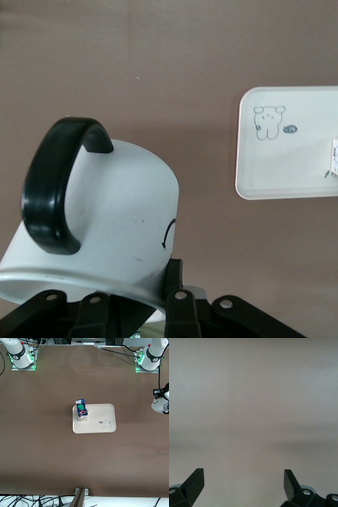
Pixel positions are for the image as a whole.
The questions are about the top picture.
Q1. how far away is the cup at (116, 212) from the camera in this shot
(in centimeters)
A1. Roughly 13.9 centimeters.

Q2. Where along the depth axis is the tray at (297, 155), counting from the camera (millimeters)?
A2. Depth: 525 millimeters.

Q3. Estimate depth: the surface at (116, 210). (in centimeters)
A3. Estimated at 14.0 centimeters.

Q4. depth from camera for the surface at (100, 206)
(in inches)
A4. About 5.4 inches from the camera.

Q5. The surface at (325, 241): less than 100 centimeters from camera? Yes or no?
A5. yes

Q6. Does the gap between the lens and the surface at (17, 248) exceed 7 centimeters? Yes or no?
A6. yes

